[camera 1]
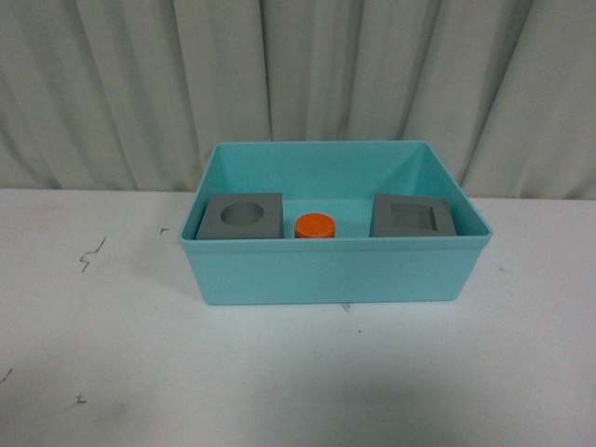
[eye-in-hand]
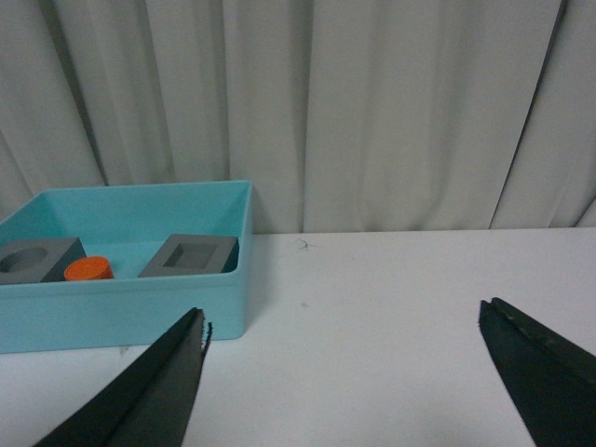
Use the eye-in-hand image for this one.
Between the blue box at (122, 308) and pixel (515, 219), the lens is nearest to the blue box at (122, 308).
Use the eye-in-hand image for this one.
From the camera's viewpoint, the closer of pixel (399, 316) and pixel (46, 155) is pixel (399, 316).
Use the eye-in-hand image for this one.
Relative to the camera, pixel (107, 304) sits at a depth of 0.38 metres.
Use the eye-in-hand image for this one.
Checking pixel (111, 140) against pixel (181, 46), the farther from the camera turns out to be pixel (111, 140).
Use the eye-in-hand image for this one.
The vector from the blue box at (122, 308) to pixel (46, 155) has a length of 0.31 metres.
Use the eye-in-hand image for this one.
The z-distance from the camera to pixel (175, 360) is 0.09 metres.
